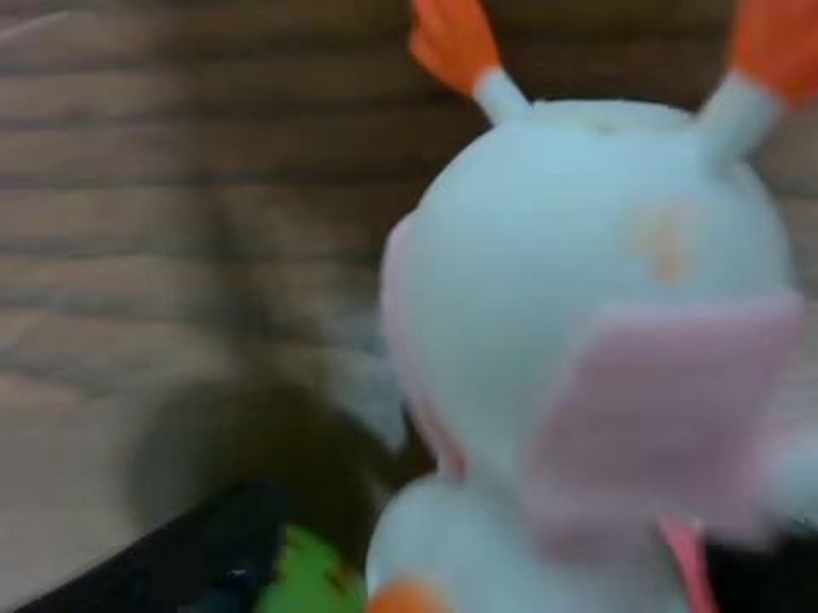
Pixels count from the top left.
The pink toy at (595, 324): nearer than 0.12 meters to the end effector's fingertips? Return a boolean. True
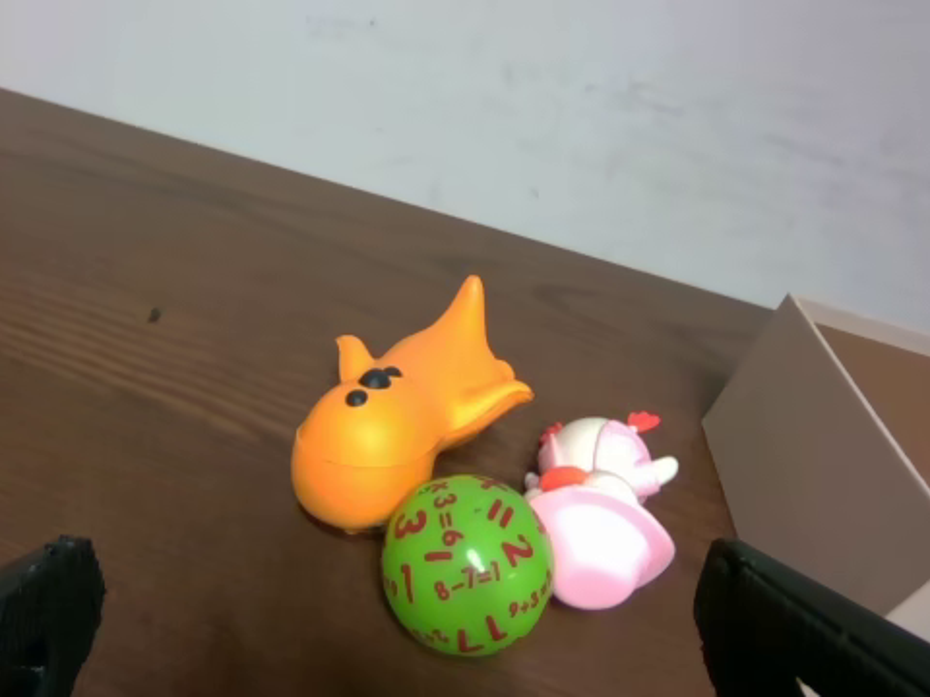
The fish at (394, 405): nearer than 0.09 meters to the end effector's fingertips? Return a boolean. False
